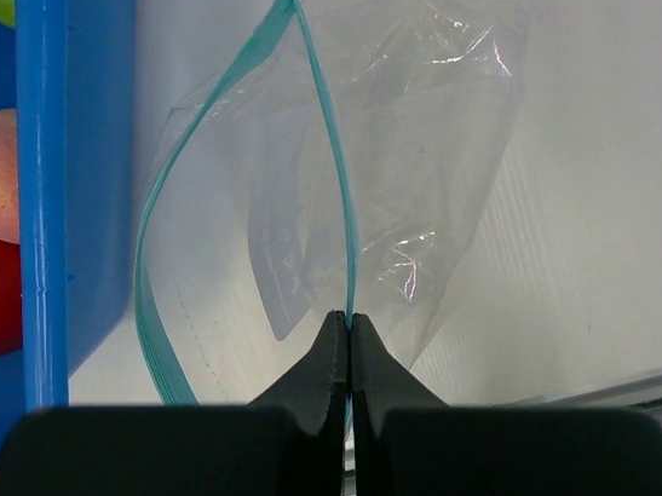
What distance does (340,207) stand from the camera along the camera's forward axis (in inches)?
12.49

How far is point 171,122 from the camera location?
1.039 feet

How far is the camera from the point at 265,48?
303 millimetres

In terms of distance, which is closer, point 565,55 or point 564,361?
point 565,55

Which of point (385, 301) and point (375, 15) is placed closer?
point (375, 15)

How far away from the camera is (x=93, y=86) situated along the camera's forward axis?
0.240 meters

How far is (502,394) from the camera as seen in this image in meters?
0.328

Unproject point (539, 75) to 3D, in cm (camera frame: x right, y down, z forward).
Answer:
(12.9, -10.7, 28.9)

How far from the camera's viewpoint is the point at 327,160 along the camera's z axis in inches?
12.31

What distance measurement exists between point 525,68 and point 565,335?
0.586 feet

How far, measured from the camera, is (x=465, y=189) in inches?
12.04

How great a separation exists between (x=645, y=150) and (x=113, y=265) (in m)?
0.344

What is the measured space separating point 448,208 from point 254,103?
14.3 cm

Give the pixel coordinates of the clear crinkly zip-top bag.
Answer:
(435,149)

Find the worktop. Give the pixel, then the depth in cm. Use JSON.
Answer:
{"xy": [640, 149], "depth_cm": 29.1}

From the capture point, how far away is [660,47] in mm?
280

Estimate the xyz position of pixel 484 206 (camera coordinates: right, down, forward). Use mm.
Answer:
(101, -27, 306)

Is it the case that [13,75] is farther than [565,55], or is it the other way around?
[13,75]

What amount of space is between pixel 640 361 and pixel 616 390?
0.026 metres
